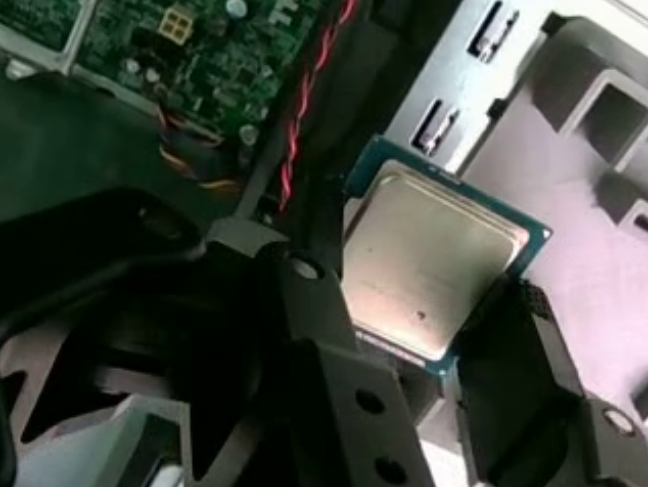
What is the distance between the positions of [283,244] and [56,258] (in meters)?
0.036

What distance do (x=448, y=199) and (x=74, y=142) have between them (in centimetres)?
18.3

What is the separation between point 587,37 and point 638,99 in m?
0.040

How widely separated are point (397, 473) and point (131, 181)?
22.6 cm

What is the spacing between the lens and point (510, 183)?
35.0cm

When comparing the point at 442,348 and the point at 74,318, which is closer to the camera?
the point at 74,318

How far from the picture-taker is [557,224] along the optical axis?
357 mm

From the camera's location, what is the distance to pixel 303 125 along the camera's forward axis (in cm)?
18.2

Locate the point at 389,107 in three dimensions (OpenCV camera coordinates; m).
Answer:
(0.014, -0.029, 0.181)

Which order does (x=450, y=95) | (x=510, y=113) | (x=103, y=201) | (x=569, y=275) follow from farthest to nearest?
(x=569, y=275) → (x=510, y=113) → (x=450, y=95) → (x=103, y=201)

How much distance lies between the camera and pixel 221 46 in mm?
319

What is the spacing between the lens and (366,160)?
0.461 ft

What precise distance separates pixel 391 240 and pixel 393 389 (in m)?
0.056

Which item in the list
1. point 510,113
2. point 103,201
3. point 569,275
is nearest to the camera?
point 103,201

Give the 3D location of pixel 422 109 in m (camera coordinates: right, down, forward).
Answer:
(0.020, -0.027, 0.168)

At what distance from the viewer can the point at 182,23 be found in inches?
12.30

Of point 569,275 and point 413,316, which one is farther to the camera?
point 569,275

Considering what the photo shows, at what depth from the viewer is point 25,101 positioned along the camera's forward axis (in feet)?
0.966

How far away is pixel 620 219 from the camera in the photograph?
330mm

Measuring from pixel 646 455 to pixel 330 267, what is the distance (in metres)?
0.053

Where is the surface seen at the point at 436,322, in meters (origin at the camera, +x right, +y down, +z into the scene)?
(0.021, 0.015, 0.153)

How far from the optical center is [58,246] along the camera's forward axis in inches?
3.76
